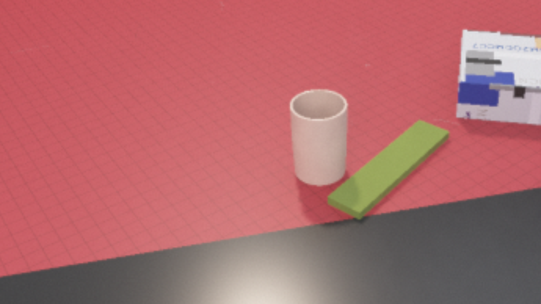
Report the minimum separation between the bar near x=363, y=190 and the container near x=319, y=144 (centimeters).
Approx. 0.8 cm
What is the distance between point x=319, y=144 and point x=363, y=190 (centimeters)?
Approx. 3.6 cm
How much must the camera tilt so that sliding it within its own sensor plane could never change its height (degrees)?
Approx. 54°
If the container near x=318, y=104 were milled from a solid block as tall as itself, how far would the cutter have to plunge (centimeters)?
Approx. 4.1 cm
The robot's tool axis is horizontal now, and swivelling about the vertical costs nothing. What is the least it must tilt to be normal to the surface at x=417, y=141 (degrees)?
Approx. 90°
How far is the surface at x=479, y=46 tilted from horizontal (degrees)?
Approx. 0°
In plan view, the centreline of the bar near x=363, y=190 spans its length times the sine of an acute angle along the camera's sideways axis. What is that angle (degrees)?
Approx. 44°
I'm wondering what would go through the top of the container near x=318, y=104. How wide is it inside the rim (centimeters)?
Approx. 3.0 cm
